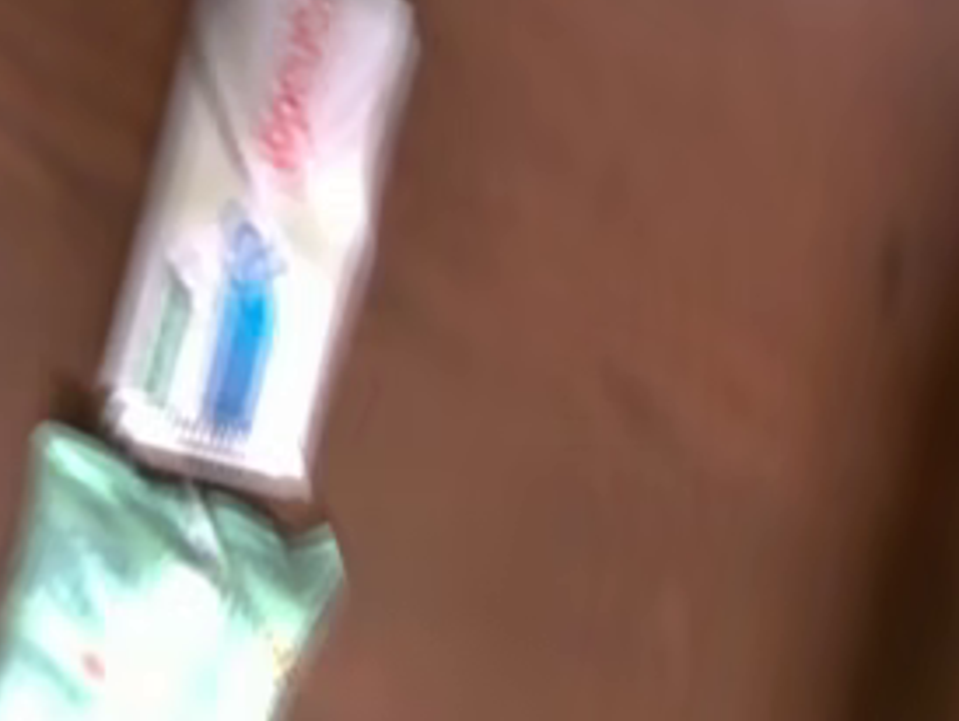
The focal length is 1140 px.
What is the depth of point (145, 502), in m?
0.282
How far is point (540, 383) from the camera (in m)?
0.337
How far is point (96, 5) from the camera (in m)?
0.290
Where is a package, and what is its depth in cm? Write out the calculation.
Location: (246, 271)
Edges: (154, 179), (371, 233)
Span in the image = √((371 − 154)² + (233 − 179)²) = 224 px
Physical span ≈ 5.7 cm
Depth = focal length × physical span / span in the image = 1140 × 5.7 / 224 = 29.0 cm
